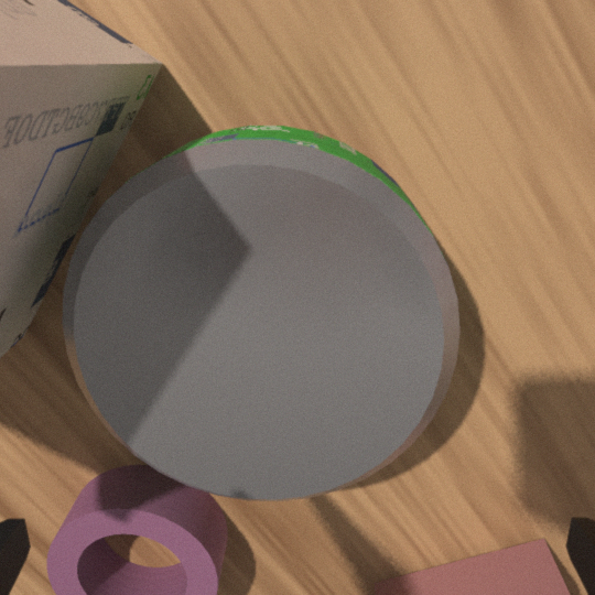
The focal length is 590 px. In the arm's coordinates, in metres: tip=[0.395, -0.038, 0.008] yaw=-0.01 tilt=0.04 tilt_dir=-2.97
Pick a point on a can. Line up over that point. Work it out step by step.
Can: pixel (262, 315)
Going straight down, the gripper lands at: (306, 369)
Gap right in the image ≈ -0.009 m
Gap up in the image ≈ 0.012 m
Image right, in the arm's axes = (cos(yaw), sin(yaw)) = (cos(-0.01), sin(-0.01)) = (1.000, -0.010)
Image up, in the arm's axes = (-sin(yaw), cos(yaw)) = (0.010, 1.000)
Move = gap right · image right + gap up · image up = -0.009 · (1.000, -0.010) + 0.012 · (0.010, 1.000) = (-0.009, 0.012) m
Target = tip + move = (0.395, -0.038) + (-0.009, 0.012) = (0.386, -0.026) m
Distance to move = √((-0.009)² + 0.012²) = 0.015 m
Already lined up (within 0.02 m)? 0.015 < 0.02, so yes
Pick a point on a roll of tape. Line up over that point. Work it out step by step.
Roll of tape: pixel (142, 514)
Going straight down, the gripper lands at: (306, 369)
Gap right in the image ≈ -0.045 m
Gap up in the image ≈ -0.054 m
Image right, in the arm's axes = (cos(yaw), sin(yaw)) = (cos(-0.01), sin(-0.01)) = (1.000, -0.010)
Image up, in the arm's axes = (-sin(yaw), cos(yaw)) = (0.010, 1.000)
Move = gap right · image right + gap up · image up = -0.045 · (1.000, -0.010) + (-0.054) · (0.010, 1.000) = (-0.046, -0.054) m
Target = tip + move = (0.395, -0.038) + (-0.046, -0.054) = (0.349, -0.092) m
Distance to move = √((-0.046)² + (-0.054)²) = 0.071 m
Already lined up (within 0.02 m)? 0.071 ≥ 0.02, so no
